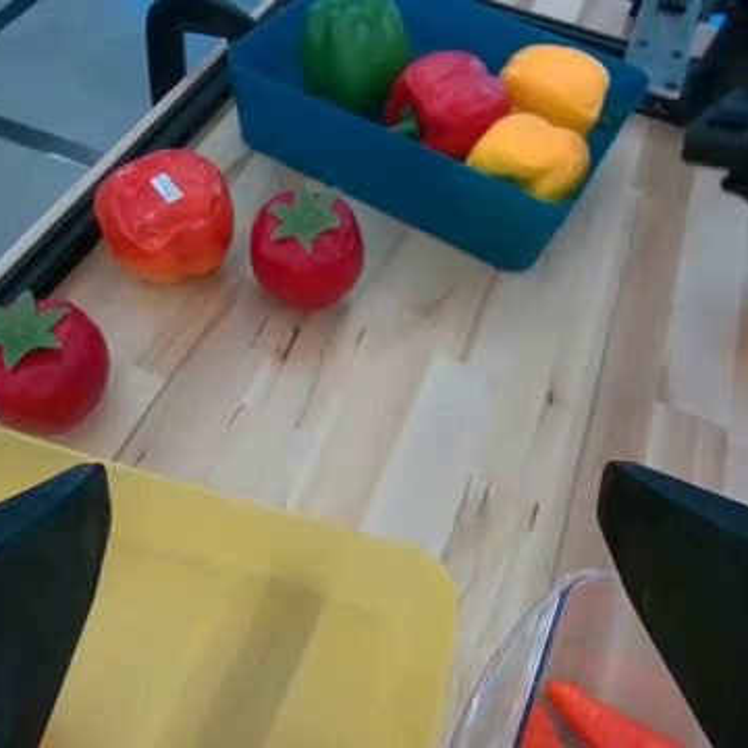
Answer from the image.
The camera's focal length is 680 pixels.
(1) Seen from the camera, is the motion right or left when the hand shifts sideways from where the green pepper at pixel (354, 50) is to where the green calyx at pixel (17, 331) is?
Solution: Left
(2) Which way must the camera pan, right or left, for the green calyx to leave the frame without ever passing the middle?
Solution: Right
